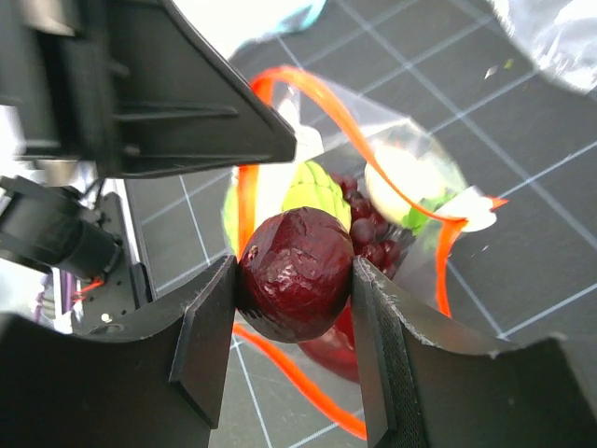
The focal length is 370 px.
Q: Which of the dark red fruit at column 298, row 266 and the spot at column 45, row 308 is at the greater distance from the camera?
A: The spot at column 45, row 308.
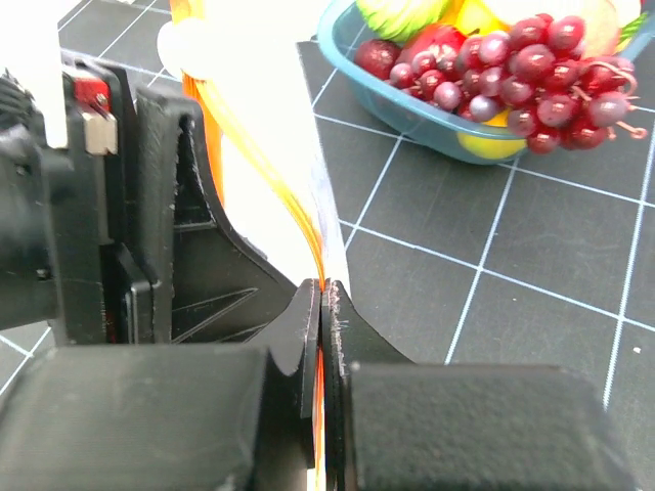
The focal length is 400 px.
Q: Which of the spot at column 611, row 259 and the spot at column 267, row 343 is at the greater distance from the camera?
A: The spot at column 611, row 259.
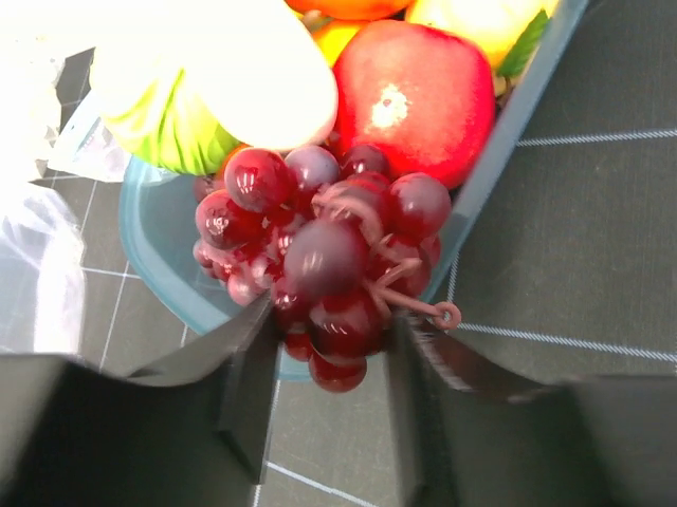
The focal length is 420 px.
Q: Which of the grapes at column 328, row 264 and the teal bowl at column 160, row 264 is at the greater distance from the camera?
A: The teal bowl.
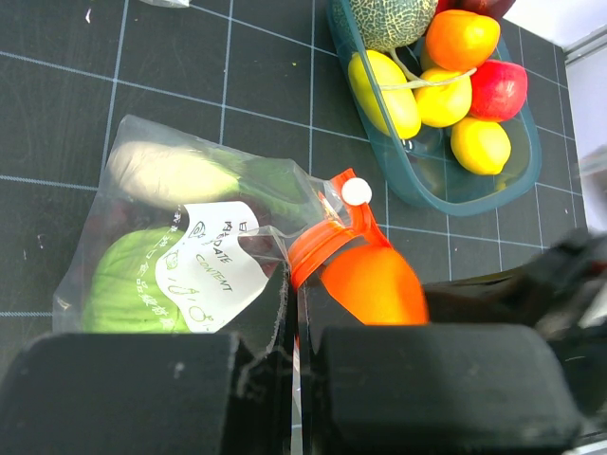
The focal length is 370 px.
Q: Which of the spot at column 188, row 28 and the white oblong vegetable at column 167, row 171 is at the greater distance from the camera?
A: The spot at column 188, row 28.
